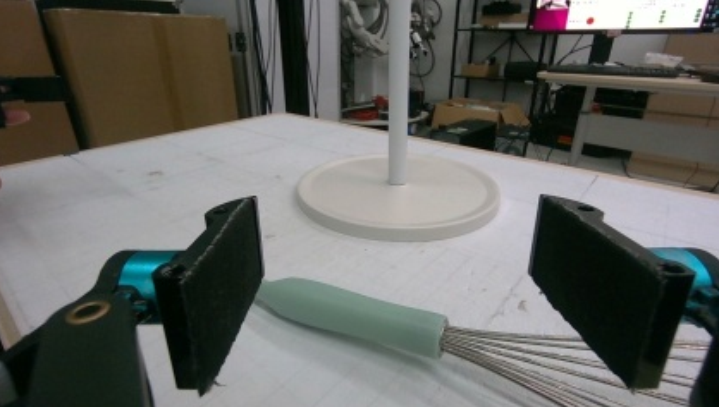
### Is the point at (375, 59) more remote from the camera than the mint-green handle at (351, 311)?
Yep.

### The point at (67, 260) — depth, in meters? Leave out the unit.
0.285

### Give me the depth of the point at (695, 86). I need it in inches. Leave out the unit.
46.3

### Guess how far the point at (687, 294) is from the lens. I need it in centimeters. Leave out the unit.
6.4

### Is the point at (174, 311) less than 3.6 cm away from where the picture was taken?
Nope.

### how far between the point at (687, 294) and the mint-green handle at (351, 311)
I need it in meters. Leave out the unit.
0.157

